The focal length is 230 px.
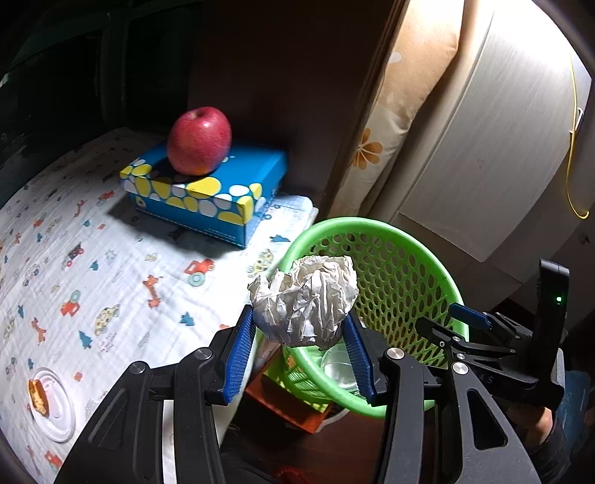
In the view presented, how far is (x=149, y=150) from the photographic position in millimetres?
294

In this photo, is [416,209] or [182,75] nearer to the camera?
[182,75]

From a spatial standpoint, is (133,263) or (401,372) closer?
(401,372)

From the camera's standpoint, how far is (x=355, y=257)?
0.370 meters

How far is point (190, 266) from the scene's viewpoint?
276 mm

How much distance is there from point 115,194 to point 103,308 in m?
0.247

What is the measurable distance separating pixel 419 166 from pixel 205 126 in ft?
1.734

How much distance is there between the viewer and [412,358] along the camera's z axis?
2.70 inches

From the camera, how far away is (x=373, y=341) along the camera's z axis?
8.5 centimetres

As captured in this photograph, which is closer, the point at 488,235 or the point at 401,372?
the point at 401,372

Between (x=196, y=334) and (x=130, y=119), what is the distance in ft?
2.501

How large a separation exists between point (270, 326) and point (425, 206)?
1.987 feet

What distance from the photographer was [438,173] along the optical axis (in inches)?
18.74

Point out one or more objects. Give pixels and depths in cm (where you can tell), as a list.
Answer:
- blue box [208, 194]: 24.4 cm
- pale cabinet [501, 156]
- apple [198, 139]: 21.9 cm
- paper ball [305, 298]: 10.1 cm
- flowered cushion [402, 111]: 46.9 cm
- printed cloth [111, 268]: 24.6 cm

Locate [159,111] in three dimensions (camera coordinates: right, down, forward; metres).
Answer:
(-0.399, -0.411, 0.483)

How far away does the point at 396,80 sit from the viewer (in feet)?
1.351

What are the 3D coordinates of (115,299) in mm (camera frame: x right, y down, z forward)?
(-235, 60, 223)

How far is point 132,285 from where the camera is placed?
242mm
